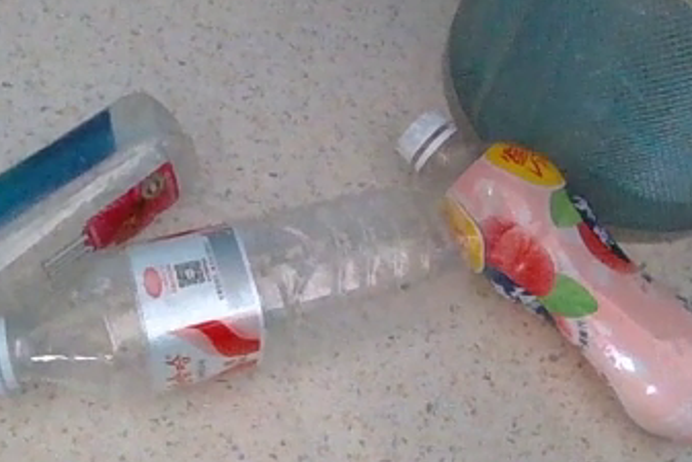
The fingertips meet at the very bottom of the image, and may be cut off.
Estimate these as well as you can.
the pink-labelled bottle at pixel (x=682, y=374) L-R distance from jaws	0.15 metres to the right.
fingertips → the blue-capped bottle at pixel (x=79, y=198)	0.30 metres.
the label at pixel (x=198, y=296) forward distance from tips along the gripper's pointing direction	0.21 metres.
